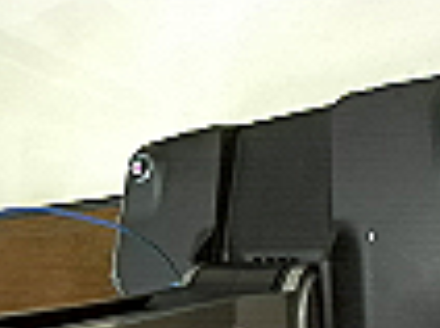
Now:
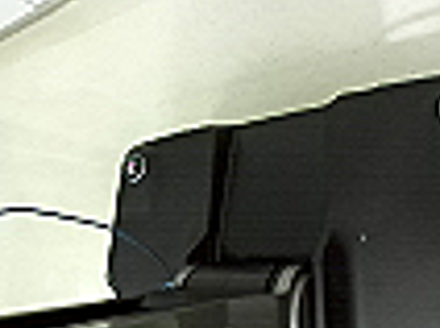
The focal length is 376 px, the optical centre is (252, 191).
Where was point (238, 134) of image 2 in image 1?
[243, 135]
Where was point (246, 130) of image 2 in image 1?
[252, 130]
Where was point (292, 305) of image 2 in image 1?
[301, 303]
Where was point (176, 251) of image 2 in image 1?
[184, 250]
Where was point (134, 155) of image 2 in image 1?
[141, 155]
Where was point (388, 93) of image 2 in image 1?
[395, 92]
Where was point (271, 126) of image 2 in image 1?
[276, 126]
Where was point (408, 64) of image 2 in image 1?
[416, 64]
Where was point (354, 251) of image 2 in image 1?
[363, 250]
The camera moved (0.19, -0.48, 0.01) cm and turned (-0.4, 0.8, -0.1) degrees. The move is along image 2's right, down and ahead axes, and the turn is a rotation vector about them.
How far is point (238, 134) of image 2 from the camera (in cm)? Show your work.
Same point in image 1: (243, 135)
Lens distortion: small
Without the rotation = (243, 135) rotated by (0.4, -0.8, 0.1) degrees = (238, 132)
Shift in y = 132 − 134 = -2 px, too small to triangulate
Depth ≈ 66.0 cm
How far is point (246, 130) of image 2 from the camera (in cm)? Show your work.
Same point in image 1: (252, 130)
Lens distortion: small
Without the rotation = (252, 130) rotated by (0.4, -0.8, 0.1) degrees = (247, 127)
Shift in y = 127 − 130 = -3 px, too small to triangulate
Depth ≈ 65.5 cm
